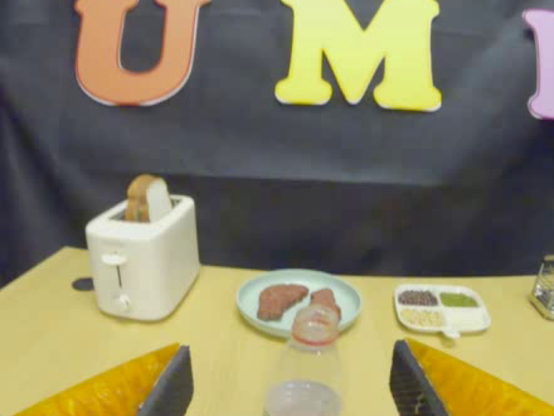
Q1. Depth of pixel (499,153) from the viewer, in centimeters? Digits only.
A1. 77.0

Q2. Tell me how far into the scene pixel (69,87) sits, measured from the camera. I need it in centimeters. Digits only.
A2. 78.1

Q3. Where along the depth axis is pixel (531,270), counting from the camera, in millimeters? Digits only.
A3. 843

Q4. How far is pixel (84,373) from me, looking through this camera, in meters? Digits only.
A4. 0.431

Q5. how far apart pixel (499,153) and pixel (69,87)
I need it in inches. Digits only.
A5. 37.7

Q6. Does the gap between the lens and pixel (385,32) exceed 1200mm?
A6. Nope

